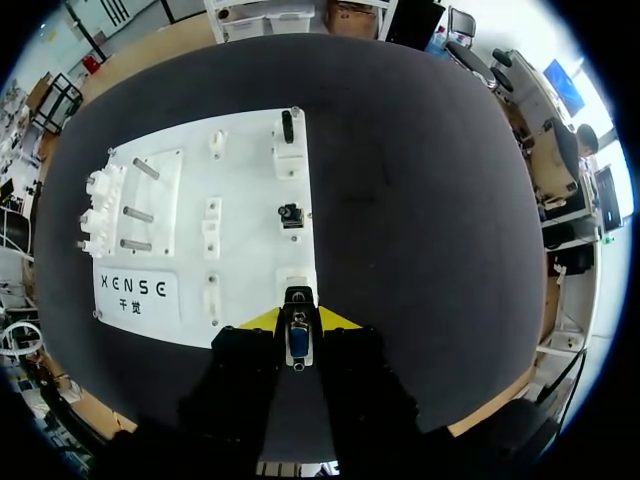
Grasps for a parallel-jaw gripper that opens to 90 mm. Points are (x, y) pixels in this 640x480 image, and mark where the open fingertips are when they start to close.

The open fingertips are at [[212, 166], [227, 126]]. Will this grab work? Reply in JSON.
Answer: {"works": true}

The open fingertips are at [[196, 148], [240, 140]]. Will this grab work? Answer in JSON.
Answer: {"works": true}

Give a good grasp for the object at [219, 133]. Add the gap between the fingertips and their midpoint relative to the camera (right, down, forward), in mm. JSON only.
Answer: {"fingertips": [[203, 147], [232, 144]], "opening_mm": 35, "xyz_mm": [-97, -94, 197]}

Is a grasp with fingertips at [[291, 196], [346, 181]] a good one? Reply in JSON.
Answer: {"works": false, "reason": "misses"}

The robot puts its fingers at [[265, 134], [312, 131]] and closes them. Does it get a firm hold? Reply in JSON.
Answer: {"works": true}

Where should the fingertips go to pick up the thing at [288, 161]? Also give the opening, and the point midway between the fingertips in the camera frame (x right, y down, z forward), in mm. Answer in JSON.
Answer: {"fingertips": [[267, 134], [309, 144]], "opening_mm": 41, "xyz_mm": [-18, -86, 179]}

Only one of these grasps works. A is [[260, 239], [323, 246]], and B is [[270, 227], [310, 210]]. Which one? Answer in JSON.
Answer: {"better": "B", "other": "slips"}

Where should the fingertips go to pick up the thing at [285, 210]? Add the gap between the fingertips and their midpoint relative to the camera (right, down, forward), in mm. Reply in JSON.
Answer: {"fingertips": [[269, 224], [315, 218]], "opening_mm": 40, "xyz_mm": [-14, -11, 184]}

